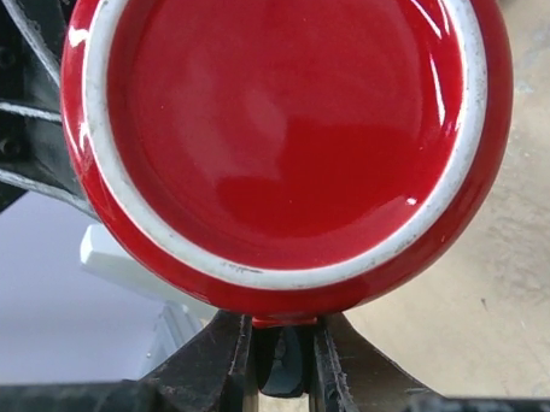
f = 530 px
does point 215,47 sit further than 200 millimetres away from the lens
Answer in JSON. -> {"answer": false}
the camera and point 543,343 less than 800 millimetres apart? Answer in JSON. -> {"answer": true}
How much is the distance from point 346,281 to point 21,154, in mm? Answer in JSON. -> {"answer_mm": 138}
